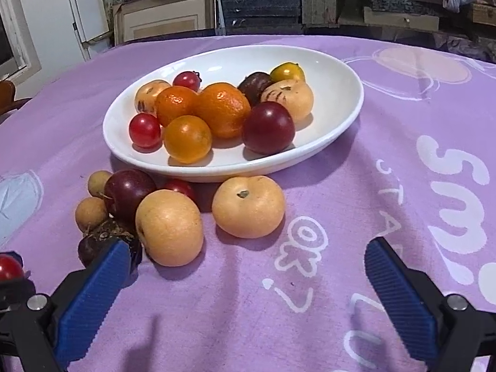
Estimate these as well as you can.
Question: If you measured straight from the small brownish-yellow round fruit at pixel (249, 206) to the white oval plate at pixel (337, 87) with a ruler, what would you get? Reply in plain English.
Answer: ~17.9 cm

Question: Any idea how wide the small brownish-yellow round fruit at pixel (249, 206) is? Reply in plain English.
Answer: 4.4 cm, roughly.

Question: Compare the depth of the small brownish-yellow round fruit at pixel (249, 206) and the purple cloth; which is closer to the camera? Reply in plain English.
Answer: The purple cloth is the nearer one.

